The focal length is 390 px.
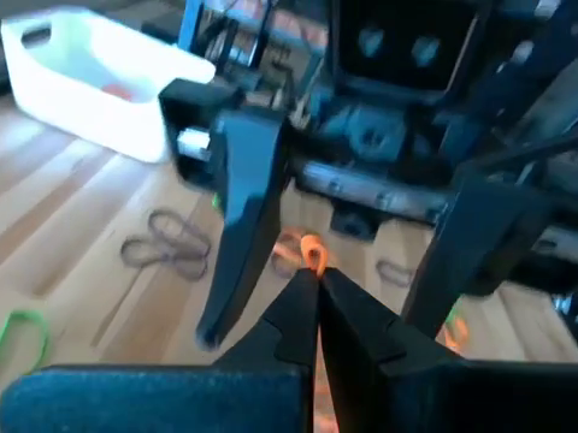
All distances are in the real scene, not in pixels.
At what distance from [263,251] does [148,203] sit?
10.53 inches

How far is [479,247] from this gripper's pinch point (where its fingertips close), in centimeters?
5.3

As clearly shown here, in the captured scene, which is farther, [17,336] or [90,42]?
[90,42]

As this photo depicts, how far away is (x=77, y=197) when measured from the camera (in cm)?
35.1

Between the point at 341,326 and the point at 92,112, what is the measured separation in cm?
40.8

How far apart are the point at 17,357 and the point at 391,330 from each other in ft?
0.839

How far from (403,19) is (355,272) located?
1.050 feet

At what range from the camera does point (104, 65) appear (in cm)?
50.6

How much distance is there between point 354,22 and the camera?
0.132 m

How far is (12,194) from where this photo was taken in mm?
327

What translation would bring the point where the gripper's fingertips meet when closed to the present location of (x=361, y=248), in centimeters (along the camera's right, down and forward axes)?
(7.6, 1.7, 34.8)

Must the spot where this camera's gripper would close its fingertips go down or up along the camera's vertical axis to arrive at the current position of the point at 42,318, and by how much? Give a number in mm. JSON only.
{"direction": "down", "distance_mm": 48}

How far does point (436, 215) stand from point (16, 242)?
0.989 feet

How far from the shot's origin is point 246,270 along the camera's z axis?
0.415 feet

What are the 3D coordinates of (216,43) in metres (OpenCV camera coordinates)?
(-0.442, -1.048, 2.362)

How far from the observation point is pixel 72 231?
1.053ft

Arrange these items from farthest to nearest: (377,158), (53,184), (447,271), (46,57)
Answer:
(46,57)
(53,184)
(377,158)
(447,271)

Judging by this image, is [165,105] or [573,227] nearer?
[573,227]

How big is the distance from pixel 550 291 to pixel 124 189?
355 mm

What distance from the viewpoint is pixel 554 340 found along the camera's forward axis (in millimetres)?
460

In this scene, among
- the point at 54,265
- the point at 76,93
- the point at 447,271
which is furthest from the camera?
the point at 76,93

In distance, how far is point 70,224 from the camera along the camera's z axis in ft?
1.067

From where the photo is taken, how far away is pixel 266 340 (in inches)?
2.54

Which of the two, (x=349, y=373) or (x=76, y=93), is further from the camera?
(x=76, y=93)

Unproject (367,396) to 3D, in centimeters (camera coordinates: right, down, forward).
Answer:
(1.3, 2.9, 6.3)

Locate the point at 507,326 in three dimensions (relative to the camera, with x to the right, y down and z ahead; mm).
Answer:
(251, 127, 446)

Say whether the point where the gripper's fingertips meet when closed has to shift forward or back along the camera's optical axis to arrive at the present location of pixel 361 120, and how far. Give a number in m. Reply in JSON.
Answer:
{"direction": "forward", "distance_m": 0.043}
